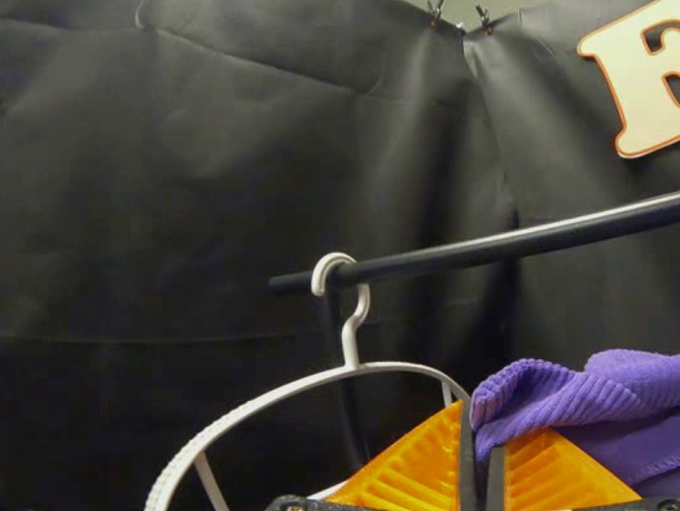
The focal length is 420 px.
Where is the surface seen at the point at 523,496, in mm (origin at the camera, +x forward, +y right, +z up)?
(78, 37, -69)

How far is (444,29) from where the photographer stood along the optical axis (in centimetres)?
78.5

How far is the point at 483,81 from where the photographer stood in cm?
80.9

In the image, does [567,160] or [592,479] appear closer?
[592,479]

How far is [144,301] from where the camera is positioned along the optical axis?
1.146ft

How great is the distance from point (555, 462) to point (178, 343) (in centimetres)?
34.2

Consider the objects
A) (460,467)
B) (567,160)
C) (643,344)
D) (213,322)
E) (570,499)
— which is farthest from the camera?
(567,160)

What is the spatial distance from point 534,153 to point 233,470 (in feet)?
2.449

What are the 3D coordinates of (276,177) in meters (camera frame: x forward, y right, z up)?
(0.466, -0.076, 0.098)

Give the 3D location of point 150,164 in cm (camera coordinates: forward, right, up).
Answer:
(37.6, -19.6, 9.2)

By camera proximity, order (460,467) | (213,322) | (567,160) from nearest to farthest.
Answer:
(460,467) → (213,322) → (567,160)

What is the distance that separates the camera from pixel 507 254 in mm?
208

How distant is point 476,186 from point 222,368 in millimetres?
533

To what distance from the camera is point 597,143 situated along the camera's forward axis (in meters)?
0.584

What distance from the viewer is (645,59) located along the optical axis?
0.487 metres

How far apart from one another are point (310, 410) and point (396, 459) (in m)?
0.355

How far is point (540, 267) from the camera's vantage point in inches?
26.43

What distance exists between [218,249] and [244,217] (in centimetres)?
5.1

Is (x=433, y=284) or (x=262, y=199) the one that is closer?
(x=262, y=199)

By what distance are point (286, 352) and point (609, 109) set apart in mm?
669

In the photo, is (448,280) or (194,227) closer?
(194,227)

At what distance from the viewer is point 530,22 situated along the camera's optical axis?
0.718 m

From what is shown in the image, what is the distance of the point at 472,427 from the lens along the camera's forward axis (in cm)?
11.7
